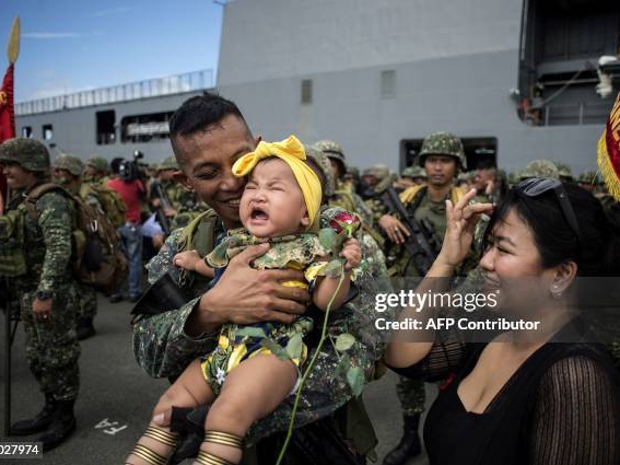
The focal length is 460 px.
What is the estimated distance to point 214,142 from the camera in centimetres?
164

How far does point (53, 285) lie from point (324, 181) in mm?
2694

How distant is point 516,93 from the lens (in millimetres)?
15469

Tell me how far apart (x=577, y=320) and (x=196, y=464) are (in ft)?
4.13

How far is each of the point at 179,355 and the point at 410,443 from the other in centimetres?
265

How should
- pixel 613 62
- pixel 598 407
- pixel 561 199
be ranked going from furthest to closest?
pixel 613 62, pixel 561 199, pixel 598 407

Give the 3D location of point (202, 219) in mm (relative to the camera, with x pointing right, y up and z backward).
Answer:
(-453, 55, -1944)

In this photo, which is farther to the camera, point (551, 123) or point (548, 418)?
point (551, 123)

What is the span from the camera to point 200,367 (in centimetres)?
145

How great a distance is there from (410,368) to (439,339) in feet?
0.52

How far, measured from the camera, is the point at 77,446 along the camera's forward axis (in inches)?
141

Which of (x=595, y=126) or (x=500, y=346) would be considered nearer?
(x=500, y=346)

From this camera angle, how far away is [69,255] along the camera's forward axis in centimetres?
362

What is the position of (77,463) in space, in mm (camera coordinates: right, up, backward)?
(-1708, -1691, -3360)

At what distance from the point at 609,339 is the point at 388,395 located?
3.07 metres

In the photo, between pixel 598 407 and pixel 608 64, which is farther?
pixel 608 64

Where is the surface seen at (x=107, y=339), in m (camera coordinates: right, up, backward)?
(-2.65, -1.40, -6.01)

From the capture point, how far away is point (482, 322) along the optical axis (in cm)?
178

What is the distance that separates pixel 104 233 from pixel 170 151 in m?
22.9

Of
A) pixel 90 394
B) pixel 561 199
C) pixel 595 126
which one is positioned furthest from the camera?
pixel 595 126

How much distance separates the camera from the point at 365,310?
1.59 metres

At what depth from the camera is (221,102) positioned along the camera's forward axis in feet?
5.60

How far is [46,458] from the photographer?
342 centimetres
